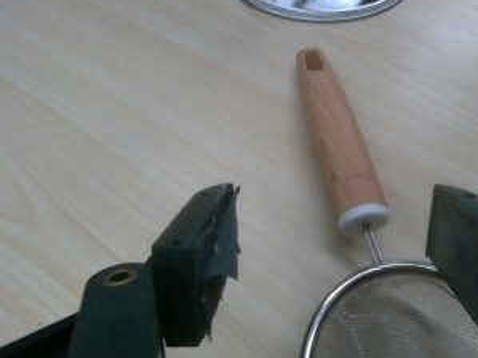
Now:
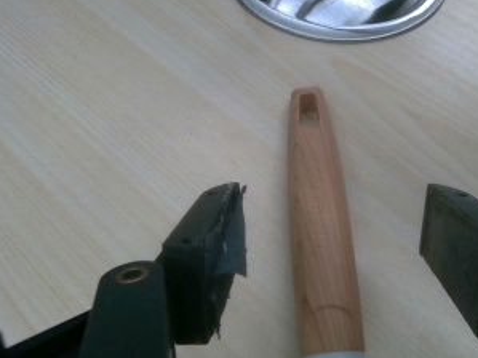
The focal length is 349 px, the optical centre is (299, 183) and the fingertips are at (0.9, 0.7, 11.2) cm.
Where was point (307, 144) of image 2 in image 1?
[316, 80]
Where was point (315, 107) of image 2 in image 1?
[319, 61]
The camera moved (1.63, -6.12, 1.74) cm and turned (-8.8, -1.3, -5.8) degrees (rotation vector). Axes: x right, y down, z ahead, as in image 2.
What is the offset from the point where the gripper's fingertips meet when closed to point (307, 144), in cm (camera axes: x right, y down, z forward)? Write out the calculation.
Match in image 1: (316, 80)
Lens distortion: small
Corrected for the turn = (316, 80) rotated by (8.8, 1.3, 5.8) degrees = (339, 21)
Shift in y = 21 − 144 = -123 px
Pixels from centre = 21 − 183 = -162 px
Depth = (focal length × move down − pixels from centre × move ahead) / shift = (349 × (-6.12) − (-162) × 1.74) / (-123) = (-2135.88 − (-281.88)) / (-123) = -1854 / (-123) = 15.1 cm
Right of the camera = (x − centre x) × depth / focal length = (307 − 299) × 15.1 / 349 = 0.3 cm
Down from the camera = (y − centre y) × depth / focal length = (144 − 183) × 15.1 / 349 = -1.7 cm
Offset = (right, down, depth) − fingertips = (0.3, -1.7, 15.1) − (0.9, 0.7, 11.2) = (-0.6, -2.4, 3.9) cm
Would the fingertips close on that exact spot? no
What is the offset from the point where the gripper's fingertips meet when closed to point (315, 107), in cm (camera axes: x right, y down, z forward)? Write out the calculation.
Match in image 1: (319, 61)
Lens distortion: small
Corrected for the turn = (319, 61) rotated by (8.8, 1.3, 5.8) degrees = (345, 0)
Shift in y = 0 − 107 = -107 px
Pixels from centre = 0 − 183 = -183 px
Depth = (focal length × move down − pixels from centre × move ahead) / shift = (349 × (-6.12) − (-183) × 1.74) / (-107) = (-2135.88 − (-318.42)) / (-107) = -1817.46 / (-107) = 17.0 cm
Right of the camera = (x − centre x) × depth / focal length = (315 − 299) × 17.0 / 349 = 0.8 cm
Down from the camera = (y − centre y) × depth / focal length = (107 − 183) × 17.0 / 349 = -3.7 cm
Offset = (right, down, depth) − fingertips = (0.8, -3.7, 17.0) − (0.9, 0.7, 11.2) = (-0.1, -4.4, 5.8) cm
Would the fingertips close on that exact spot? no
